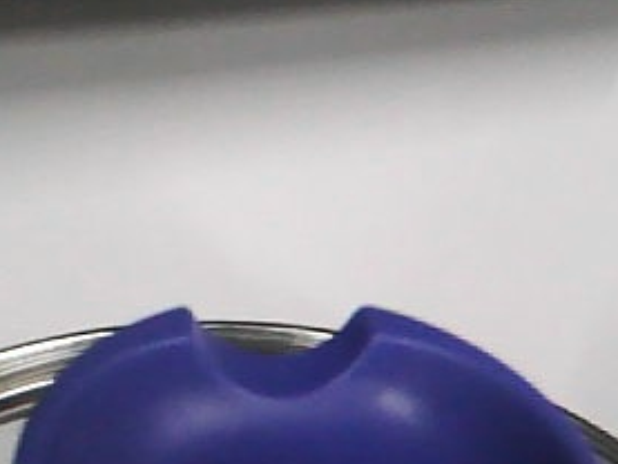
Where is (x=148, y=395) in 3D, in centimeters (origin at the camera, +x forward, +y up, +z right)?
(11.9, -1.8, -1.7)

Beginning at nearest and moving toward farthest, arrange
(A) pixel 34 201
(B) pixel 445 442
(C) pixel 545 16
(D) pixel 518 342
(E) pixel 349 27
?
(B) pixel 445 442 → (A) pixel 34 201 → (E) pixel 349 27 → (C) pixel 545 16 → (D) pixel 518 342

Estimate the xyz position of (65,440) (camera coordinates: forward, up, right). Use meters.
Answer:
(0.111, -0.021, -0.024)

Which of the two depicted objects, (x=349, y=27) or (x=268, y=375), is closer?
(x=268, y=375)

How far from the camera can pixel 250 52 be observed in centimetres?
38.8

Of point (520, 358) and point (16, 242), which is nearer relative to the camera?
point (16, 242)

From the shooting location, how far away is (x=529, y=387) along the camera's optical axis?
126 millimetres

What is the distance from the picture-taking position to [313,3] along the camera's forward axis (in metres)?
0.393

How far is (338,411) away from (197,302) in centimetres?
29.0

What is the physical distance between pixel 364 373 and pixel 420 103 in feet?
1.028

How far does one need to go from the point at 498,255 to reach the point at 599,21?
107mm

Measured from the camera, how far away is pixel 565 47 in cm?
45.4

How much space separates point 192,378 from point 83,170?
0.261 metres

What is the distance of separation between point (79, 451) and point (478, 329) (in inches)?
15.34

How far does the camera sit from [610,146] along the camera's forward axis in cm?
48.6

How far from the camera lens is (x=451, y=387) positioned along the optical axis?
4.91 inches

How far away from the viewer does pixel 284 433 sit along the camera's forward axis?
0.121 meters

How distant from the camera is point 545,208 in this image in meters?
0.480

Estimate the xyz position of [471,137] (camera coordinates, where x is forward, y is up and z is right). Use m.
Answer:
(0.448, 0.039, 0.067)

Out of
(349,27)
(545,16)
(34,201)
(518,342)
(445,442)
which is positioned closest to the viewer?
(445,442)

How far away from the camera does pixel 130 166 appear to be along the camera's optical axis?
38.1 cm

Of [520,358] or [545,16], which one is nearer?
[545,16]

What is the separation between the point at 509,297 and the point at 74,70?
225mm
